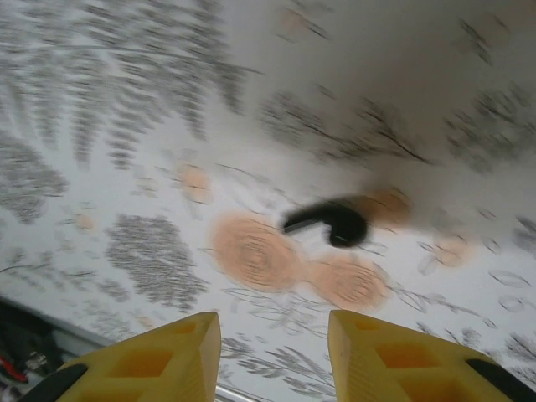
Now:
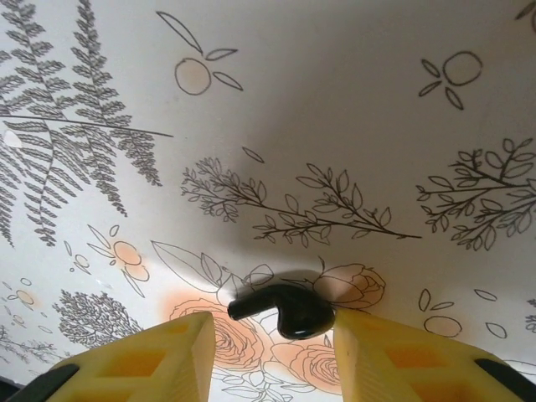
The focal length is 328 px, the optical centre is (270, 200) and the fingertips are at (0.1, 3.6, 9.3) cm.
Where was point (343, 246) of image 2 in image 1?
[382, 171]
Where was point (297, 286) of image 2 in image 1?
[341, 207]
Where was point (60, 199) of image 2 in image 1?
[145, 125]
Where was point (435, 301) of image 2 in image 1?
[447, 220]
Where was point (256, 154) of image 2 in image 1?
[329, 91]
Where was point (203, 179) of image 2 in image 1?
[279, 110]
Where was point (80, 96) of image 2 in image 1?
[191, 36]
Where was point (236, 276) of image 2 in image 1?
[289, 198]
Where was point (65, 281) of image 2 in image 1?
[126, 205]
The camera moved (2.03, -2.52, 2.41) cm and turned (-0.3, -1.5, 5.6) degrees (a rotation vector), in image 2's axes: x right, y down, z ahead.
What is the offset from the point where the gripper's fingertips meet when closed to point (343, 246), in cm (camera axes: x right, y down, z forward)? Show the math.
Match in image 1: (382, 171)
Lens distortion: small
With the camera's turn undone = (382, 171) rotated by (0.3, 1.5, -5.6) degrees = (388, 158)
Disparity in y = 158 - 246 = -88 px
Pixels from centre = 158 - 200 = -42 px
Depth = (focal length × move down - pixels from centre × move ahead) / disparity = (328 × (-2.52) - (-42) × 2.41) / (-88) = (-826.56 - (-101.22)) / (-88) = -725.34 / (-88) = 8.2 cm
Right of the camera = (x - centre x) × depth / focal length = (343 - 270) × 8.2 / 328 = 1.8 cm
Down from the camera = (y - centre y) × depth / focal length = (246 - 200) × 8.2 / 328 = 1.1 cm
Offset = (right, down, depth) - fingertips = (1.8, 1.1, 8.2) - (0.1, 3.6, 9.3) = (1.7, -2.5, -1.1) cm
Between the fingers? no
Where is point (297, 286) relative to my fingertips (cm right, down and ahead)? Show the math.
Match in image 1: (341, 207)
Lens distortion: small
With the camera's turn undone = (341, 207) rotated by (0.3, 1.5, -5.6) degrees = (350, 198)
Disparity in y = 198 - 286 = -88 px
Pixels from centre = 198 - 200 = -2 px
Depth = (focal length × move down - pixels from centre × move ahead) / disparity = (328 × (-2.52) - (-2) × 2.41) / (-88) = (-826.56 - (-4.82)) / (-88) = -821.74 / (-88) = 9.3 cm
Right of the camera = (x - centre x) × depth / focal length = (297 - 270) × 9.3 / 328 = 0.8 cm
Down from the camera = (y - centre y) × depth / focal length = (286 - 200) × 9.3 / 328 = 2.4 cm
Offset = (right, down, depth) - fingertips = (0.8, 2.4, 9.3) - (0.1, 3.6, 9.3) = (0.7, -1.2, 0.0) cm
Between the fingers? maybe
